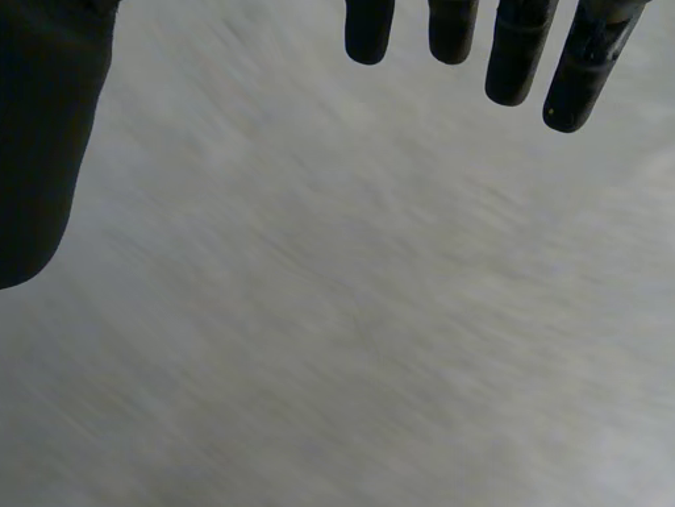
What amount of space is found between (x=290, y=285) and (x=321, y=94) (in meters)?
0.254

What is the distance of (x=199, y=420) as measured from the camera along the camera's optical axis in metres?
0.752

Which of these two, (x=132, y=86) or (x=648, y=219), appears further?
(x=648, y=219)

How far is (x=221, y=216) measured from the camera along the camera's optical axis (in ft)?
2.181

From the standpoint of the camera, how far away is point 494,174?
0.714 m

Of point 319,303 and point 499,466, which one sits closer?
point 319,303

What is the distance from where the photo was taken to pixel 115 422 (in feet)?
2.394

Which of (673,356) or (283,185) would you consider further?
(673,356)

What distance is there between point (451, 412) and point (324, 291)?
11.98 inches

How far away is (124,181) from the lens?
630 millimetres

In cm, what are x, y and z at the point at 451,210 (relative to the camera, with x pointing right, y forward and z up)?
(16.0, 71.9, 6.0)

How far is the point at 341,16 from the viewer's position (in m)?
0.615

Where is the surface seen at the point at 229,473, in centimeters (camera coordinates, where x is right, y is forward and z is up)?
(-16.3, 79.0, -33.2)

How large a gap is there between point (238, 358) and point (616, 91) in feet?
2.129

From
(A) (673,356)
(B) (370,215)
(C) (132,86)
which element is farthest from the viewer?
(A) (673,356)

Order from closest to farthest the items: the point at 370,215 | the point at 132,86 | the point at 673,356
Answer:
the point at 132,86, the point at 370,215, the point at 673,356

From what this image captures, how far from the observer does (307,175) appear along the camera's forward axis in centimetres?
66.8

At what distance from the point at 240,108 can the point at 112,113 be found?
0.481ft

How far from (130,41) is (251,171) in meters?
0.199

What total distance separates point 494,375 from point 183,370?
47.3 centimetres

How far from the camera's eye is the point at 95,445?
0.736 m

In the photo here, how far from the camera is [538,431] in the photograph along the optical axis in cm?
87.7

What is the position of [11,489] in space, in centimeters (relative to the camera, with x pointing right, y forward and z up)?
(-45.7, 73.5, -33.0)
